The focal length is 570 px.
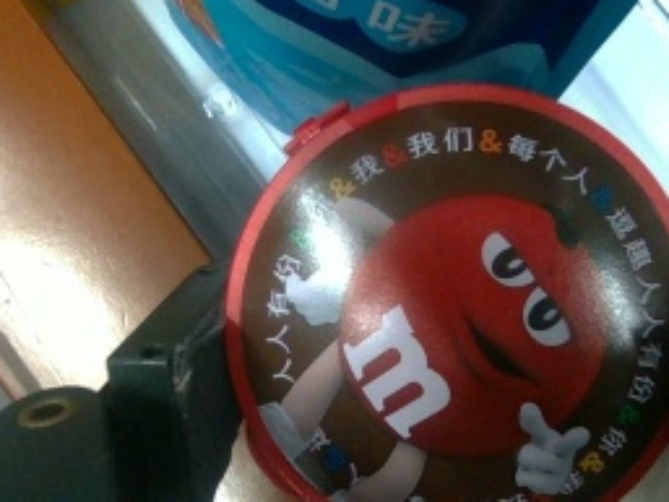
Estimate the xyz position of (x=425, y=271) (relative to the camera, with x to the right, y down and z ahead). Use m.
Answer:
(0.013, 0.003, 0.076)

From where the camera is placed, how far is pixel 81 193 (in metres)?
0.122

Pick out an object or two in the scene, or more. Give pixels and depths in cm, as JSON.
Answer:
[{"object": "blue snack bag", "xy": [399, 22], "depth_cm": 8.7}]

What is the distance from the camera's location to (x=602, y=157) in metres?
0.073

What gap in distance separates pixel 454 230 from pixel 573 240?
16 mm

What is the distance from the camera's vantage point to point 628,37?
19.4 cm

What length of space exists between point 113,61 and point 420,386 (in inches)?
6.34

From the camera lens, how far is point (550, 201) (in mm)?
75

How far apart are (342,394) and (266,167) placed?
11.9 centimetres

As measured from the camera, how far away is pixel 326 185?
0.078m

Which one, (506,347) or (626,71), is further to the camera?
(626,71)

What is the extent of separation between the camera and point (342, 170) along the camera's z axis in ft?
0.254

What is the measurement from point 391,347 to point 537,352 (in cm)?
2.0

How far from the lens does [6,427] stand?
6.4 cm

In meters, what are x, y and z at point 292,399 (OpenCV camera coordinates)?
(-0.006, 0.021, 0.080)

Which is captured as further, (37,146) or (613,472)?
(37,146)

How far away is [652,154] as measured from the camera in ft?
0.614

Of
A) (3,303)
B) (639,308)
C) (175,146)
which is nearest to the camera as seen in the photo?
(639,308)
